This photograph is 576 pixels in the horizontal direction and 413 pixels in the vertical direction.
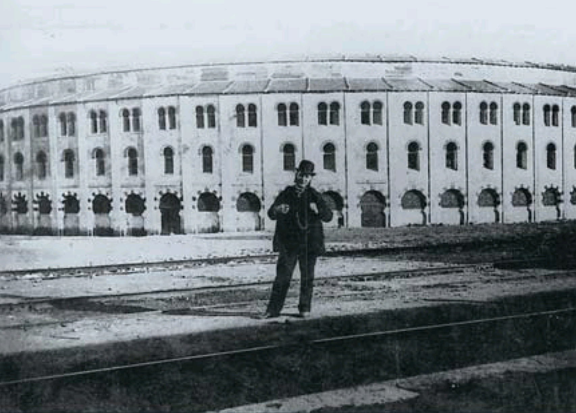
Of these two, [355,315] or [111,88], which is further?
[111,88]

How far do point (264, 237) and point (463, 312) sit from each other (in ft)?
76.8

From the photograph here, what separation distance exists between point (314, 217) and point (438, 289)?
5.17 m

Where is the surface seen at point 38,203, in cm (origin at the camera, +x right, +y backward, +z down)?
(-1605, -4422, -16)

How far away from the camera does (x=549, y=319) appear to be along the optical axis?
9414 mm

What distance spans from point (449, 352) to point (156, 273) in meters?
11.0

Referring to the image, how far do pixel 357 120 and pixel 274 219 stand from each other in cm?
3239

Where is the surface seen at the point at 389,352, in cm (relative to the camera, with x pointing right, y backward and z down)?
(113, -768, 163)

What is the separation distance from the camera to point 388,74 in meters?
43.2

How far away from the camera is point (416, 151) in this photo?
137 ft

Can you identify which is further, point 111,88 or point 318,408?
point 111,88

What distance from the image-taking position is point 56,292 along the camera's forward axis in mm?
14125

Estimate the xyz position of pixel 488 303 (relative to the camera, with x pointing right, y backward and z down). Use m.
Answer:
(3.27, -11.23, 1.58)

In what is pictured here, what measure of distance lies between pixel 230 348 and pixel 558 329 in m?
4.19

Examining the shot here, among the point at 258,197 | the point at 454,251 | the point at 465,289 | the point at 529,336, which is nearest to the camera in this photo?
the point at 529,336

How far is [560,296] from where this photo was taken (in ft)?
39.4

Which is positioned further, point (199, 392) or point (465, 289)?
point (465, 289)

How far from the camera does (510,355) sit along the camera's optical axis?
747 cm

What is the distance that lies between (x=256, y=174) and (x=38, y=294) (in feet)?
88.3

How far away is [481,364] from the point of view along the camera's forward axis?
7.08 meters

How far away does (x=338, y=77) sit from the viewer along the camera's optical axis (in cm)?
4253

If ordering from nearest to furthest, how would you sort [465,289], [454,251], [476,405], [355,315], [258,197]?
1. [476,405]
2. [355,315]
3. [465,289]
4. [454,251]
5. [258,197]

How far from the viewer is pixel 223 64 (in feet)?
140
